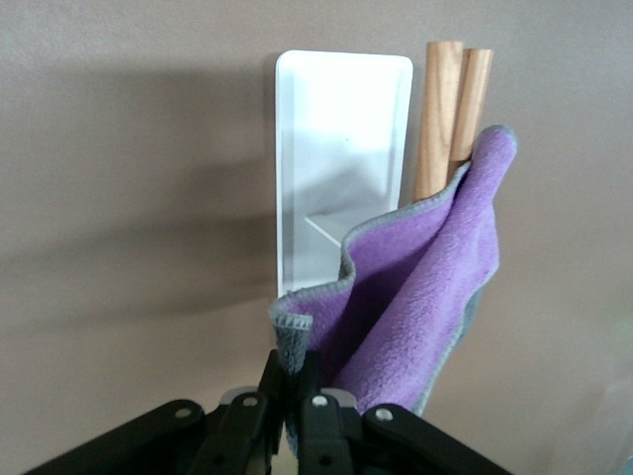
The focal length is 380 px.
1. camera to the surface at (162, 364) distance pls
Use m. No need to be exact. Number only.
0.30
2. What distance is the surface at (610, 431) from the camera at (m)? No need to be exact. Number only.
0.77
3. From the surface at (343, 16), how far is the surface at (537, 273) (m)? No need to be exact. Number only.
0.37
4. Compute the depth of the surface at (331, 111) in camera coordinates. Use m. No need to be exact. Number only.
0.28
5. Between the surface at (610, 431) and the surface at (518, 313), how far is it (m)? No need to be exact. Number only.
0.53
6. Does the camera see the surface at (537, 273) at a greater distance than the surface at (343, 16)? Yes or no?
Yes.
